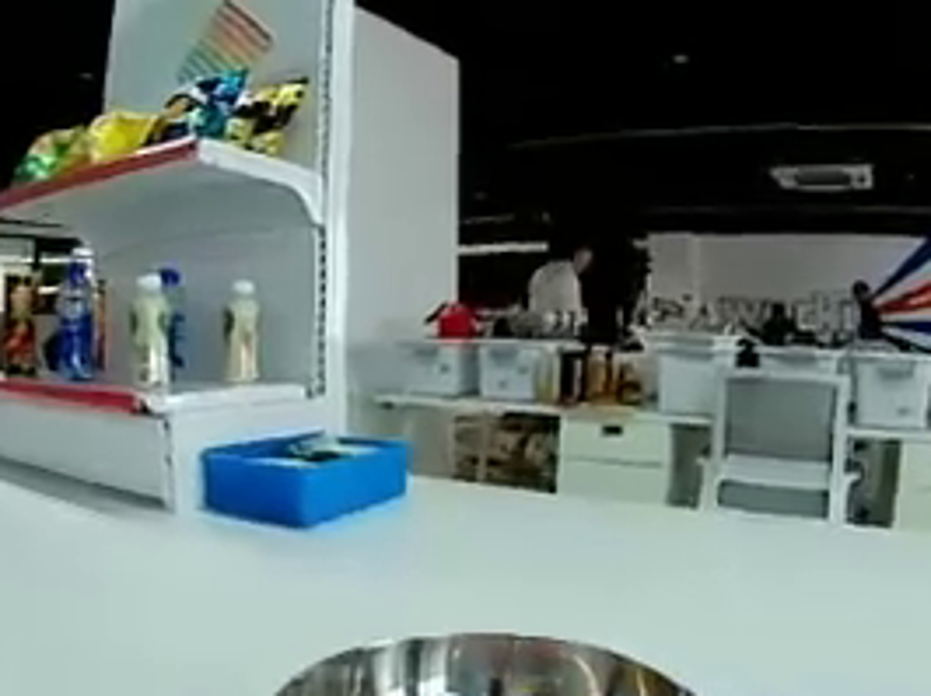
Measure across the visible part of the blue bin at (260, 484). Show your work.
True size ≈ 30.8 cm
Edges: (204, 480), (407, 480)
Size in pixels = 407 - 204 = 203 px
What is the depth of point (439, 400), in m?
2.87
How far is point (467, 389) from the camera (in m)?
2.90
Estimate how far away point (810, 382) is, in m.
2.01
